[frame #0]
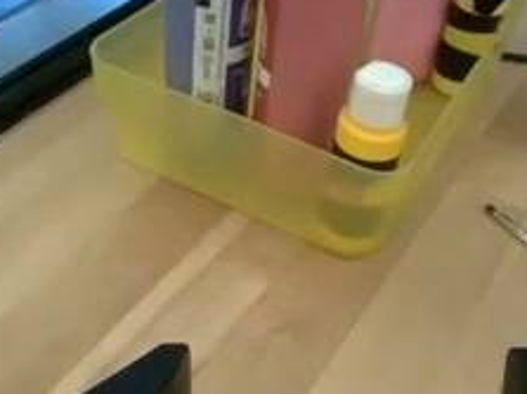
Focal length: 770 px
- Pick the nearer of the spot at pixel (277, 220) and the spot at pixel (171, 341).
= spot at pixel (171, 341)
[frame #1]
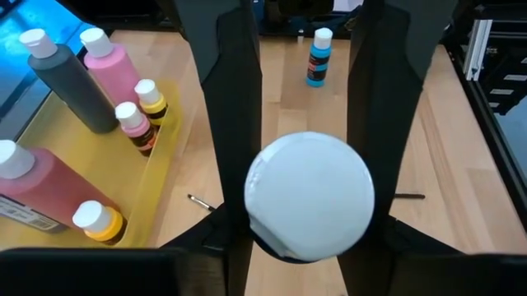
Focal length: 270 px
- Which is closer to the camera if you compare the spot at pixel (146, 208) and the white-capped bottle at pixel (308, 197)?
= white-capped bottle at pixel (308, 197)
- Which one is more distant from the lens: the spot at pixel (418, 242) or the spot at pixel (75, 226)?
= spot at pixel (75, 226)
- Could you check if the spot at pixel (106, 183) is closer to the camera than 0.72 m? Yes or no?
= yes
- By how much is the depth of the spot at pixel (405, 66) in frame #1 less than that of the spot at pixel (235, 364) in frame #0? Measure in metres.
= 0.285
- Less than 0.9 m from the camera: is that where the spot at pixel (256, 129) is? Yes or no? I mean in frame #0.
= yes
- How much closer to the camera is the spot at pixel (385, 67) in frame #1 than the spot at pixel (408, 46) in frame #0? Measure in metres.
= 0.460
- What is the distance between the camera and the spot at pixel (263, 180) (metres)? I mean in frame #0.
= 0.395
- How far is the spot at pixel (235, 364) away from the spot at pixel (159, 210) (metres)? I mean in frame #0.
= 0.109
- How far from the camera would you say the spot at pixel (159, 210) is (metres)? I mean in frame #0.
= 0.420
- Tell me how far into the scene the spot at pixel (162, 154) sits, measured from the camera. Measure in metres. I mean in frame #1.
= 0.376
